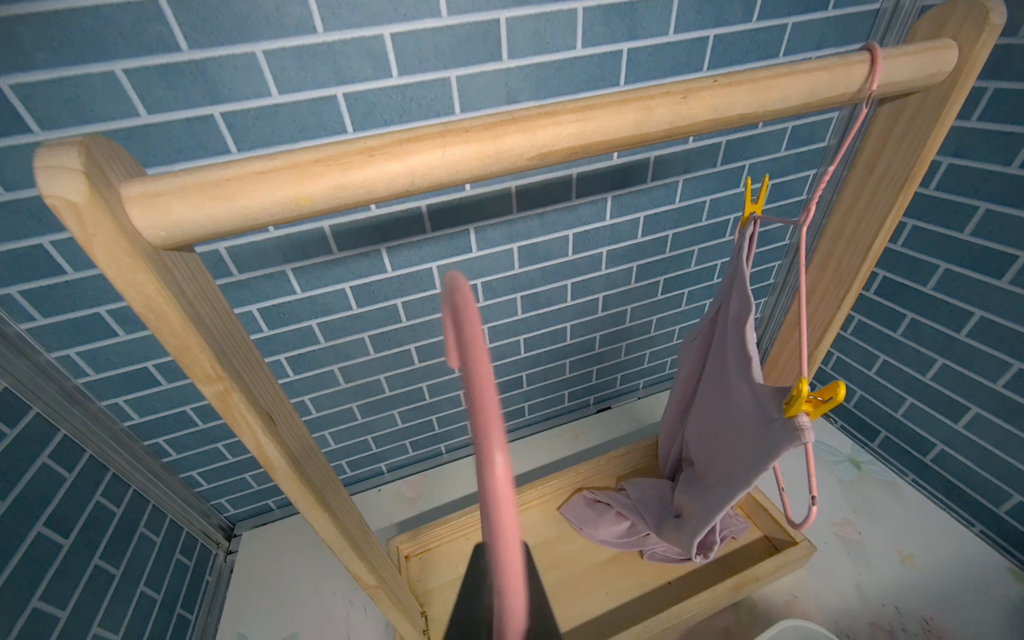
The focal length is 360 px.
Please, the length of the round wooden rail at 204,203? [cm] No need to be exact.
41 cm
